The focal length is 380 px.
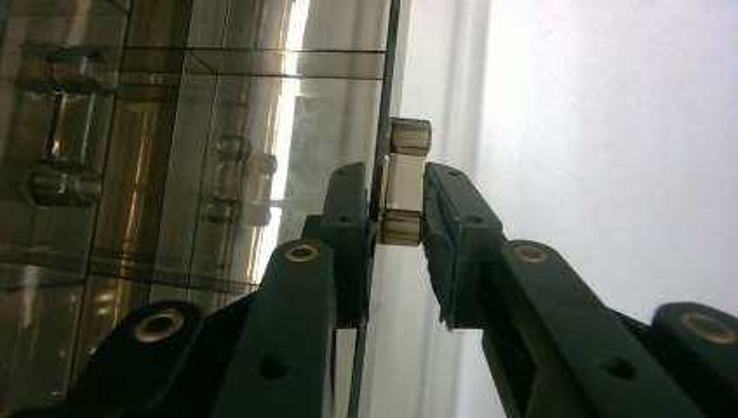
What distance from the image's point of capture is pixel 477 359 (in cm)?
14.6

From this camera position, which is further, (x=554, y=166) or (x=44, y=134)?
(x=554, y=166)

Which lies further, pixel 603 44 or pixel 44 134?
pixel 603 44

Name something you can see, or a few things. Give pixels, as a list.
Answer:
- smoky transparent plastic drawer box [173, 131]

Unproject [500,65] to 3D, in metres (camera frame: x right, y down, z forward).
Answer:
(0.055, -0.059, 0.155)

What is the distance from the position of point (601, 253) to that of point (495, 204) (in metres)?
0.043

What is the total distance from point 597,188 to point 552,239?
26mm

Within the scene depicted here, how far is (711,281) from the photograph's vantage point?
13.5 cm

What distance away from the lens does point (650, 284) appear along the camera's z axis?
0.138m

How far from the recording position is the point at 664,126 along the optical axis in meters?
0.142

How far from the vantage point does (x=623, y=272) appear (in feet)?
0.460

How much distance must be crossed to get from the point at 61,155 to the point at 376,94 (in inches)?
4.48

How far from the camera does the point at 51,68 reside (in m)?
0.080

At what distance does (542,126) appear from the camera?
15.0 cm

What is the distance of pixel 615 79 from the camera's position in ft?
0.482

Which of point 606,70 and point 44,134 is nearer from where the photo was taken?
point 44,134

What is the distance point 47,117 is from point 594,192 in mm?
169

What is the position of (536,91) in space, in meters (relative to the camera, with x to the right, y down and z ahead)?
(0.069, -0.047, 0.151)
